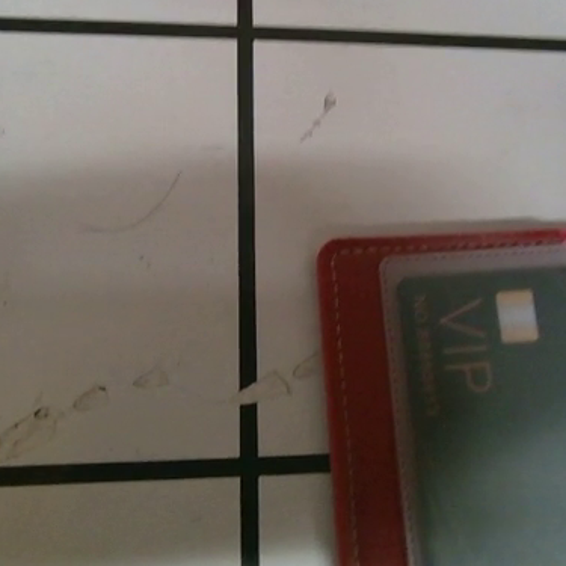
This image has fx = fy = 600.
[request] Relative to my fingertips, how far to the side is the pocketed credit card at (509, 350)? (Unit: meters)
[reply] Right by 0.05 m.
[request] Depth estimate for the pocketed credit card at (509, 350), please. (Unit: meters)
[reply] 0.13 m.
